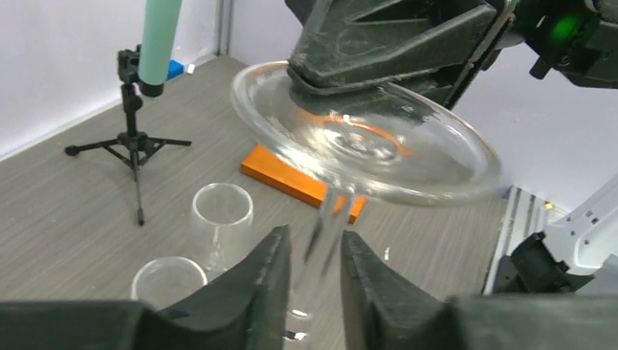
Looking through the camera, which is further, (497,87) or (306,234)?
(497,87)

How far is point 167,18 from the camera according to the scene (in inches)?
17.15

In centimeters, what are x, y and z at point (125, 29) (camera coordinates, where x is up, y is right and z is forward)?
(25.8, -32.4, 74.1)

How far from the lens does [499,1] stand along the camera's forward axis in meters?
0.14

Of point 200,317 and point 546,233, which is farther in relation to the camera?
point 546,233

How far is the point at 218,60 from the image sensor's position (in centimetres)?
95.3

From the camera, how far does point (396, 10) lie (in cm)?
14.5

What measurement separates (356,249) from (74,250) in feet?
1.76

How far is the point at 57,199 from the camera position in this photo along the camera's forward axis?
1.938ft

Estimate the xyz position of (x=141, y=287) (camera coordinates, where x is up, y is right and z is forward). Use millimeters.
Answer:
(-92, -137, 339)

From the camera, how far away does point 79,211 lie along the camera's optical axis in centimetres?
58.4

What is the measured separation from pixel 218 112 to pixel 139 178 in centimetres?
22.5

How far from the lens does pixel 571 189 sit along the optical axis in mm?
783

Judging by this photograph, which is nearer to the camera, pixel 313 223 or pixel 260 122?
pixel 260 122

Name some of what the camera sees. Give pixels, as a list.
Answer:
- wine glass (364, 136)

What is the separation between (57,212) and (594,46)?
62.8 cm

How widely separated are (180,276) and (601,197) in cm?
46.4

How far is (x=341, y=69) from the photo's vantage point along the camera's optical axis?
11.8cm
